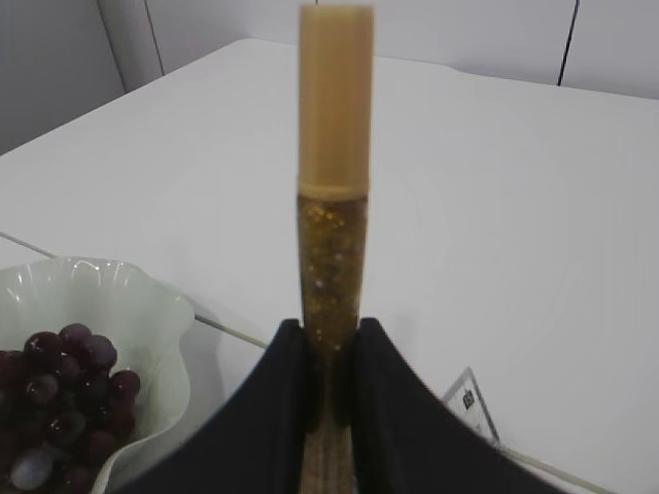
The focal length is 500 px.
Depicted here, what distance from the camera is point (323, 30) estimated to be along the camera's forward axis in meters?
0.08

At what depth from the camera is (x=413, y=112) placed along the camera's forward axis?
660 mm

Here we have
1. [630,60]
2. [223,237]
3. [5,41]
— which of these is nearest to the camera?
[223,237]

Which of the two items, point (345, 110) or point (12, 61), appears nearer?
point (345, 110)

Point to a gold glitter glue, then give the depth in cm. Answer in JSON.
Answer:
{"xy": [335, 205], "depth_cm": 9.4}

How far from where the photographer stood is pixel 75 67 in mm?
1006

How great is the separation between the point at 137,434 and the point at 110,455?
29 mm

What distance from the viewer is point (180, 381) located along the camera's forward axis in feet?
0.95

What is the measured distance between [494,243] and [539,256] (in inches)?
1.46

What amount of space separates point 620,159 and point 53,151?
2.157ft

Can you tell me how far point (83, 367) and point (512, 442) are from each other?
250 mm

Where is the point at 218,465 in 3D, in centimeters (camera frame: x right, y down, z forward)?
(-1.4, 3.0, 6.5)

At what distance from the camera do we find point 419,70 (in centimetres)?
77.0

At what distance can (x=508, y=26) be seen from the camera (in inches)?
27.94

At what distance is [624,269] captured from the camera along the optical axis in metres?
0.41

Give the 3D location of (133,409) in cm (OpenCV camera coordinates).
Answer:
(-12.1, 11.0, 31.0)

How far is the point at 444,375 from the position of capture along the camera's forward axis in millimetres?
338

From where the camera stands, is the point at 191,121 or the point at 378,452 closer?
the point at 378,452
